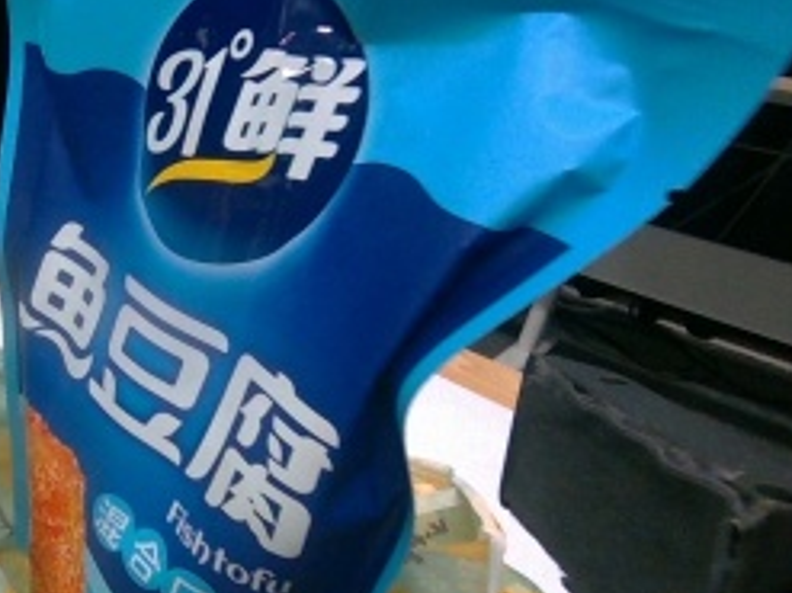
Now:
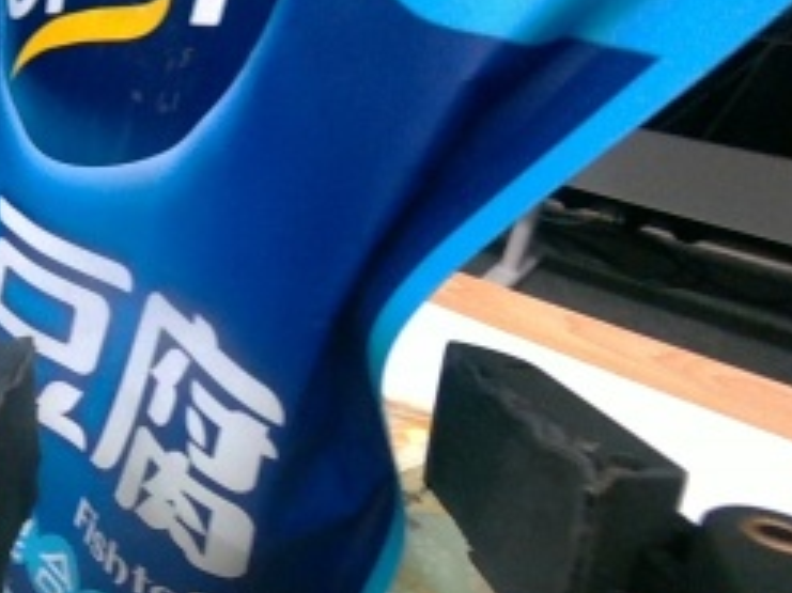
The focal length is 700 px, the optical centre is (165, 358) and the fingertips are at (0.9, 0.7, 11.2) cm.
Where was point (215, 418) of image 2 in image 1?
[290, 441]
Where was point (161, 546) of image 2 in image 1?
[240, 533]
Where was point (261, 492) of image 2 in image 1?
[318, 494]
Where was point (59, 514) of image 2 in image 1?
[154, 513]
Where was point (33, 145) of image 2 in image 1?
[161, 242]
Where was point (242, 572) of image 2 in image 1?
[297, 554]
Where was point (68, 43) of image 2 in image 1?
[196, 178]
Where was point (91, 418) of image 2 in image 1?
[187, 441]
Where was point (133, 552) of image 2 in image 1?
[216, 539]
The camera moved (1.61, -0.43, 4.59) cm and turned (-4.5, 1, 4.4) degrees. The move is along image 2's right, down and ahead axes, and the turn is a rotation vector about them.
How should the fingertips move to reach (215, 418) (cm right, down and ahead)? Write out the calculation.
In image 1: (290, 441)
Lens distortion: small
Corrected for the turn = (290, 441) rotated by (4.5, -1, -4.4) degrees = (281, 376)
Disparity in x = 281 - 215 = 66 px
Pixels from centre = 281 - 165 = 116 px
Depth = (focal length * move right - pixels from centre * move ahead) / disparity = (700 * 1.61 - 116 * 4.59) / 66 = (1127 - 532.44) / 66 = 594.56 / 66 = 9.0 cm
Right of the camera = (x - centre x) * depth / focal length = (215 - 165) * 9.0 / 700 = 0.6 cm
Down from the camera = (y - centre y) * depth / focal length = (418 - 358) * 9.0 / 700 = 0.8 cm
From the fingertips = (right, down, depth) - fingertips = (0.6, 0.8, 9.0) - (0.9, 0.7, 11.2) = (-0.3, 0.1, -2.2) cm
If I closed now, would that point be between the fingertips? yes
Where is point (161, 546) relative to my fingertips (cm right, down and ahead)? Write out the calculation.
In image 1: (240, 533)
Lens distortion: small
Corrected for the turn = (240, 533) rotated by (4.5, -1, -4.4) degrees = (237, 470)
Disparity in x = 237 - 161 = 76 px
Pixels from centre = 237 - 165 = 72 px
Depth = (focal length * move right - pixels from centre * move ahead) / disparity = (700 * 1.61 - 72 * 4.59) / 76 = (1127 - 330.48) / 76 = 796.52 / 76 = 10.5 cm
Right of the camera = (x - centre x) * depth / focal length = (161 - 165) * 10.5 / 700 = -0.1 cm
Down from the camera = (y - centre y) * depth / focal length = (546 - 358) * 10.5 / 700 = 2.8 cm
From the fingertips = (right, down, depth) - fingertips = (-0.1, 2.8, 10.5) - (0.9, 0.7, 11.2) = (-1.0, 2.1, -0.7) cm
If I closed now, would that point be between the fingertips? no
